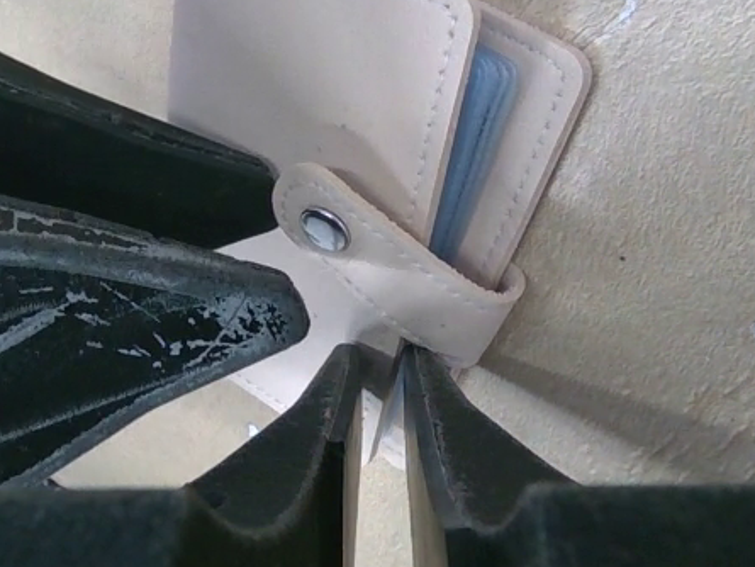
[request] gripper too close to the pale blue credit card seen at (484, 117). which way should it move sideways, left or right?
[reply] left
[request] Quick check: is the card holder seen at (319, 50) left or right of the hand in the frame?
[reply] left
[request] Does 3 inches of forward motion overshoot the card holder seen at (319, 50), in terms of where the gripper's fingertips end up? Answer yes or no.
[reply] yes
